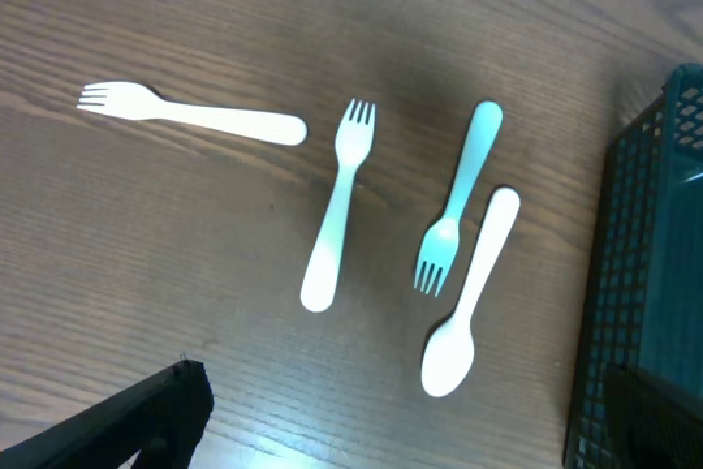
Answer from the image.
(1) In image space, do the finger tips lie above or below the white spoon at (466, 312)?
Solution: Below.
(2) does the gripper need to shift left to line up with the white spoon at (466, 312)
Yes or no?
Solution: No.
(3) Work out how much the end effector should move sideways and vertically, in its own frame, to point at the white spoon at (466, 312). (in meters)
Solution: Right 0.047 meters, down 0.111 meters.
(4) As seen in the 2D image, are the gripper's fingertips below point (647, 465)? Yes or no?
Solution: No.
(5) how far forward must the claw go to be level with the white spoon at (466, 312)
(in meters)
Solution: ~0.177 meters.
